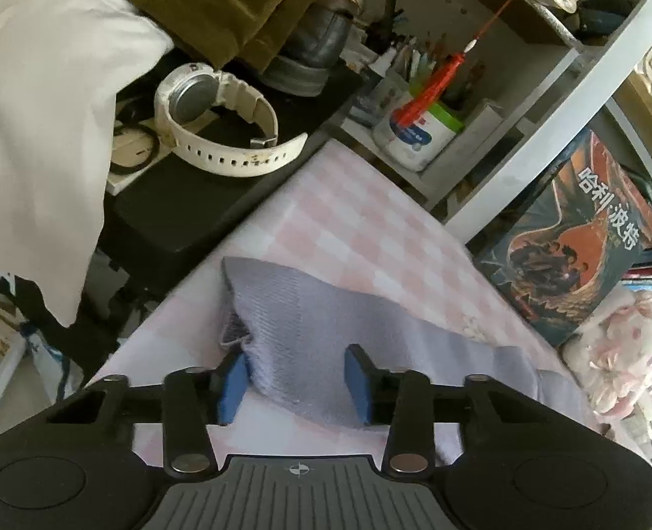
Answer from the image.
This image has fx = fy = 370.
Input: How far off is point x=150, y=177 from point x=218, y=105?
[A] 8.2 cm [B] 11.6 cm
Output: A
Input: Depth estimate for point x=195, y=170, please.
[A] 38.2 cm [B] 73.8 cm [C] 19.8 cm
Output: C
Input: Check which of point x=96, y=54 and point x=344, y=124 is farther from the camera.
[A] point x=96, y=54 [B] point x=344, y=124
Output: B
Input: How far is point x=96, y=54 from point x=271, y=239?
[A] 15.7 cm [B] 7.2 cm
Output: A
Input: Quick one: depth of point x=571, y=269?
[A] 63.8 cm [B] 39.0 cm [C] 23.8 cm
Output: B
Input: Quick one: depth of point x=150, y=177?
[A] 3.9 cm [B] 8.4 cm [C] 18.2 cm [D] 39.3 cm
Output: C
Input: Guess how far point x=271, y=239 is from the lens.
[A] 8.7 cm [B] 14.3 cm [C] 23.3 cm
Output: C
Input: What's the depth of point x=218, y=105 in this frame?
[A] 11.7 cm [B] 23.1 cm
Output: B
